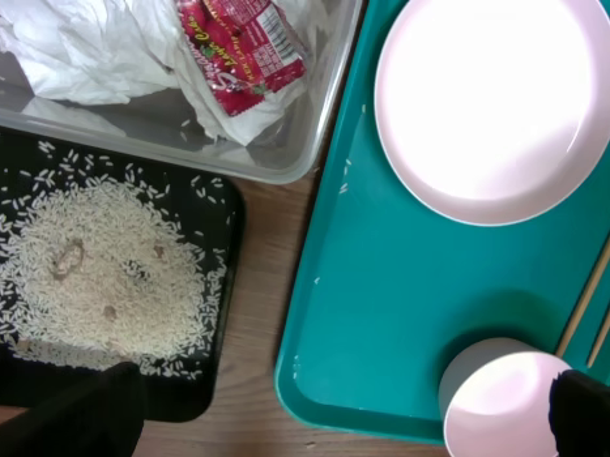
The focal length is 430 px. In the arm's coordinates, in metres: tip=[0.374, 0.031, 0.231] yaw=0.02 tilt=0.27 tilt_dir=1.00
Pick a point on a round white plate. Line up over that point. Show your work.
Round white plate: pixel (498, 80)
Going straight down, the gripper lands at: (301, 211)
Offset right in the picture ≈ 0.149 m
Offset up in the picture ≈ 0.098 m
Picture right, in the arm's axes = (cos(yaw), sin(yaw)) = (cos(0.02), sin(0.02)) = (1.000, 0.020)
Picture up, in the arm's axes = (-sin(yaw), cos(yaw)) = (-0.020, 1.000)
Move = offset right × picture right + offset up × picture up = 0.149 × (1.000, 0.020) + 0.098 × (-0.020, 1.000) = (0.147, 0.101) m
Goal = tip + move = (0.374, 0.031) + (0.147, 0.101) = (0.521, 0.132) m
Distance to move = √(0.147² + 0.101²) = 0.178 m
Lined up before the move (within 0.02 m)? 0.178 ≥ 0.02, so no
